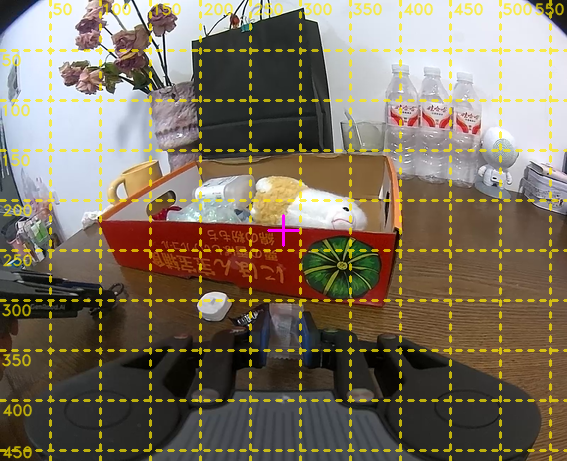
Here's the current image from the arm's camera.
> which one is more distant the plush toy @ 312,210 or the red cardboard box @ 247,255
the plush toy
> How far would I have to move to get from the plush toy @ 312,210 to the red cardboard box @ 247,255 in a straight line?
approximately 82 mm
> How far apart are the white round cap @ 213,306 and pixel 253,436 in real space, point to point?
approximately 179 mm
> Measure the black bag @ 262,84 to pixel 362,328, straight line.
approximately 419 mm
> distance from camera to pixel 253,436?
approximately 43 mm
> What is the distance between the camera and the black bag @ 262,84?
approximately 391 mm
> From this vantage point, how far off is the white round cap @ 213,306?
approximately 213 mm
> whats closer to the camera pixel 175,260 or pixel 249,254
pixel 249,254
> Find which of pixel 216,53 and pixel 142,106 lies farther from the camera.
pixel 142,106
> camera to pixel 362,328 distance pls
approximately 189 mm
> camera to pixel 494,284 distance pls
approximately 202 mm
